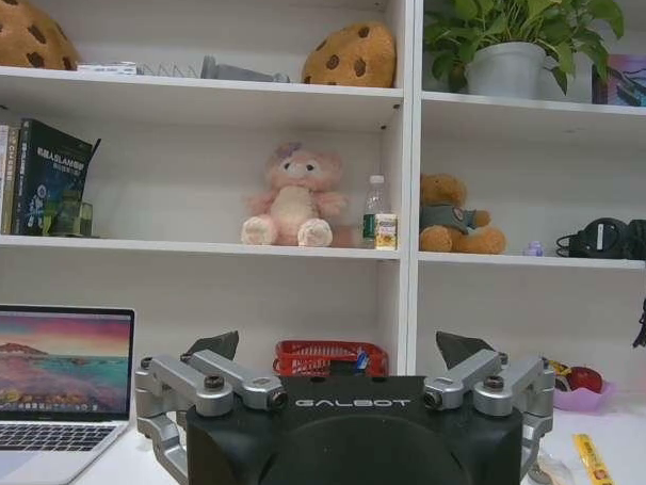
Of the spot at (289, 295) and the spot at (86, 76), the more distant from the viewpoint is the spot at (289, 295).
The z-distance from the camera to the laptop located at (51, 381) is 737 millimeters.
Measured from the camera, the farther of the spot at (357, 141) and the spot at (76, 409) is the spot at (357, 141).
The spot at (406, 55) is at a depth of 897 millimeters.
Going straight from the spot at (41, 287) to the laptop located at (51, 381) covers 401 millimeters.
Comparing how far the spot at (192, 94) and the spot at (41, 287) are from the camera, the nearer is the spot at (192, 94).
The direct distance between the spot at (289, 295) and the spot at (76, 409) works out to 523 millimeters.
